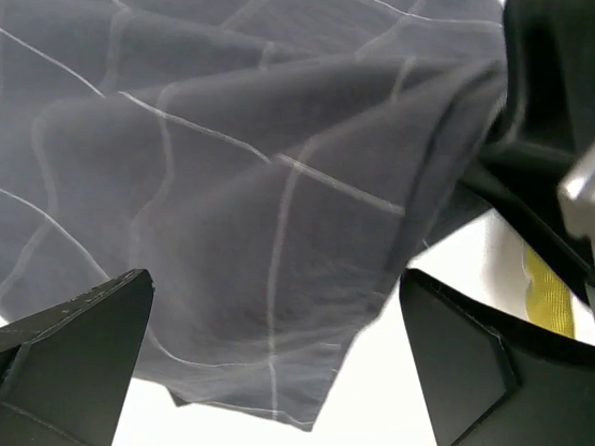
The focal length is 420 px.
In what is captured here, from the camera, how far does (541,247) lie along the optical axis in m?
0.129

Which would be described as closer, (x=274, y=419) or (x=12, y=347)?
(x=12, y=347)

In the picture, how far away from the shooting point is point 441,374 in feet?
0.362

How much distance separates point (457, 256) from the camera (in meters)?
0.281

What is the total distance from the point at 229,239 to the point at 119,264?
0.287 ft

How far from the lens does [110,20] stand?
0.953ft

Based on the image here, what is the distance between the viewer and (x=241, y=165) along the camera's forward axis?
0.843ft

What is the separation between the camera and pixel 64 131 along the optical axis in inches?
11.19

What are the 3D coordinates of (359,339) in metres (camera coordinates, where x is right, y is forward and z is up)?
(0.041, 0.277, -0.077)

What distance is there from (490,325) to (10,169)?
32.2 cm

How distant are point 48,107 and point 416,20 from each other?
0.261 m

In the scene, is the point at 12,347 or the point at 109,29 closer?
the point at 12,347

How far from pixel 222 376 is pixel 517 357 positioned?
223 millimetres

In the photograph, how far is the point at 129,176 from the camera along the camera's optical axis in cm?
27.8

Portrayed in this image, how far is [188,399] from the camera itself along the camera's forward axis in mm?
273

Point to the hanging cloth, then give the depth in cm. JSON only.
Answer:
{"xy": [210, 162], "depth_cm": 26.3}

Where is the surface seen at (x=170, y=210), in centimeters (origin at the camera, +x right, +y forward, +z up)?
(-8.1, 26.6, 0.8)
